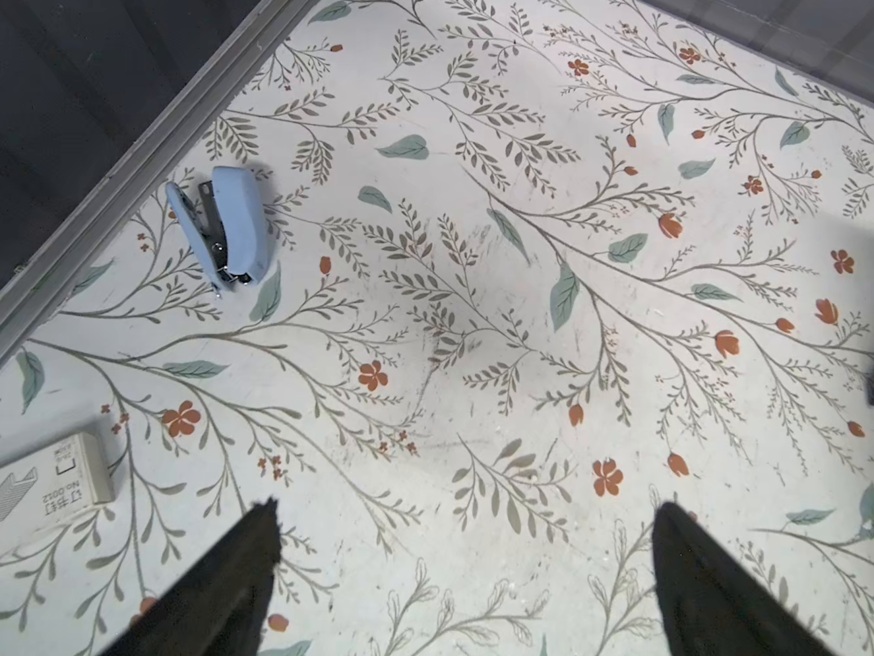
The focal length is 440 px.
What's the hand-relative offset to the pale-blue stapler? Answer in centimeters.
11.3 to the left, then 0.8 up, then 14.5 forward
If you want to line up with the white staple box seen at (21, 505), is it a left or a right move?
left
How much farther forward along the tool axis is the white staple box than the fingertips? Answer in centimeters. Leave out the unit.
5.7
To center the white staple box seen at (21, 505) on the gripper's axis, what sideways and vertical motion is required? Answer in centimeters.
17.7 to the left, then 6.9 down
